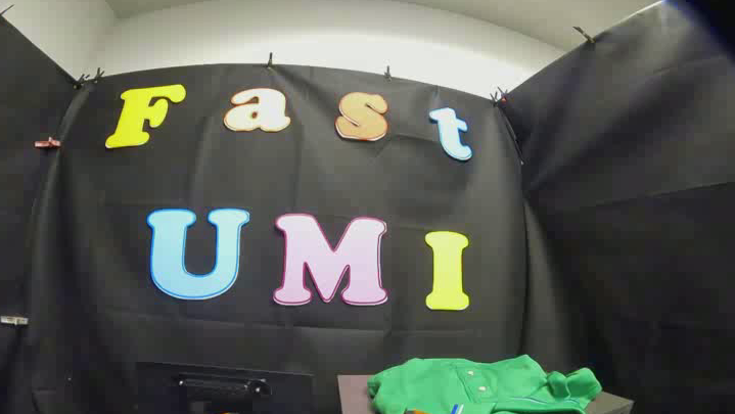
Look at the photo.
1. If I'm looking through this camera, how far away is the spot at pixel (302, 255) in centimeters? Round it.
98 centimetres
2. what depth is the spot at pixel (237, 147) at
Measure in centimeters. Round it.
106 centimetres
3. How far do you reckon the spot at pixel (325, 251) is from the spot at pixel (426, 366) in centimeters? Round it.
60 centimetres
4. I want to know how far the spot at pixel (55, 343) is from the camera. Measure in centimeters. Round it.
63 centimetres
5. What distance is the spot at pixel (239, 158) from the camera at in centimeters? Round it.
105 centimetres
6. How long would a straight line from the spot at pixel (237, 147) to the spot at pixel (302, 255) be in centimeters? Round it.
47 centimetres
7. Distance of the spot at pixel (333, 123) from the lens in centimeters? Round it.
120 centimetres
